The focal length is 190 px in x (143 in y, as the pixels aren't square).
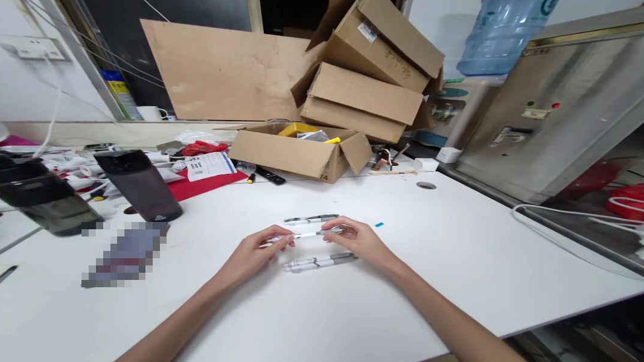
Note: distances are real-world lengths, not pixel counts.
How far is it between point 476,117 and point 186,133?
1339 mm

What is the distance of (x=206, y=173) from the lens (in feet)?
2.304

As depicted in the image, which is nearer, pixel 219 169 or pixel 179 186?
pixel 179 186

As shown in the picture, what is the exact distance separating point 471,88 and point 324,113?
26.13 inches

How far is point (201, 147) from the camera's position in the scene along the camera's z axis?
0.835 m

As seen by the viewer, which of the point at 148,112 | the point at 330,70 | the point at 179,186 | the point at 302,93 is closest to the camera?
the point at 179,186

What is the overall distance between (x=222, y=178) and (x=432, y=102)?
108.8 centimetres

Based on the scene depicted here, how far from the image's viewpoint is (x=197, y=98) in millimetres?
979

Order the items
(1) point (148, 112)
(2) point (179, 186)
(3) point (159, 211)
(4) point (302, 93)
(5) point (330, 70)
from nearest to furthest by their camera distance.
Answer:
(3) point (159, 211)
(2) point (179, 186)
(5) point (330, 70)
(4) point (302, 93)
(1) point (148, 112)

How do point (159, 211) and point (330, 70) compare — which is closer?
point (159, 211)

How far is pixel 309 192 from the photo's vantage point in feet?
2.058

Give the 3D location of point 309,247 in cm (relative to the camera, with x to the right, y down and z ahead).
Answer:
(-2.6, 18.7, 40.5)

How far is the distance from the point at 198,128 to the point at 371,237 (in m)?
1.139

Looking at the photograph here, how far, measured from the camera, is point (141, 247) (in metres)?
0.415

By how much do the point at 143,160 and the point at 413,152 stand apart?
1.109m

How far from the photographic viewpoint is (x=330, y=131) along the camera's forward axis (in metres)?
0.829

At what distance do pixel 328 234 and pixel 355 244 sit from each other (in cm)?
5.8

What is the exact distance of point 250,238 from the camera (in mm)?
335

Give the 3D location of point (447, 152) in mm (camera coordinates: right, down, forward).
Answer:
(560, -168, 813)

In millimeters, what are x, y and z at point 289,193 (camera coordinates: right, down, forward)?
(-104, 54, 616)

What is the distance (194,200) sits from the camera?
0.574 m

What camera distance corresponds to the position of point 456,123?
88.6 cm
